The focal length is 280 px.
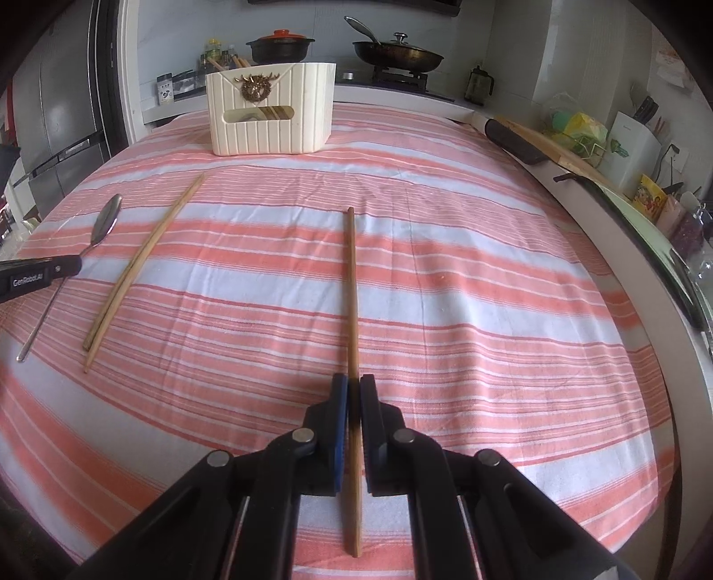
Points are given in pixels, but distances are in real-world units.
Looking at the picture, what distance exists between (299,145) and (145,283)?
0.819 ft

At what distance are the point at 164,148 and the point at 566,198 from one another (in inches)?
26.14

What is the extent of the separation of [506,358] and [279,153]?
0.339 m

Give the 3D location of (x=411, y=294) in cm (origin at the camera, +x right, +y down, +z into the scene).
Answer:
(3.7, -0.9, 17.0)

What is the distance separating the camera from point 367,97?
1.867ft

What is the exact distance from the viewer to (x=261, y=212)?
0.214 metres

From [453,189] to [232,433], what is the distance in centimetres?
31.0

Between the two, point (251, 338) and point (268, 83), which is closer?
point (251, 338)

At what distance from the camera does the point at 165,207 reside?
0.218 meters

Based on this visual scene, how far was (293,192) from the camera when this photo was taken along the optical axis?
0.777 feet

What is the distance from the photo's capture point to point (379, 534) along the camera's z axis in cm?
8.2

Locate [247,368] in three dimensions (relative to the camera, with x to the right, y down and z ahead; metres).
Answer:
(-0.052, 0.030, 0.127)

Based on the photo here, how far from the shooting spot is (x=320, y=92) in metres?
0.252

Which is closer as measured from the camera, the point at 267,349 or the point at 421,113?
the point at 267,349

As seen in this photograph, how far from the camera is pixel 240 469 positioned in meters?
0.063

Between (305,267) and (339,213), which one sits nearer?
(305,267)

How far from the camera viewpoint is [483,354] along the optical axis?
14.3 centimetres

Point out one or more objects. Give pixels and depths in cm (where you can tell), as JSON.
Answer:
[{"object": "cream ribbed utensil holder", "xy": [271, 112], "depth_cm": 26.1}, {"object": "red lid", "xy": [281, 35]}, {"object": "frying pan", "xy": [396, 54]}, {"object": "spoon", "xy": [104, 219]}, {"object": "single wooden chopstick", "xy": [351, 286], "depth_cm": 16.8}]
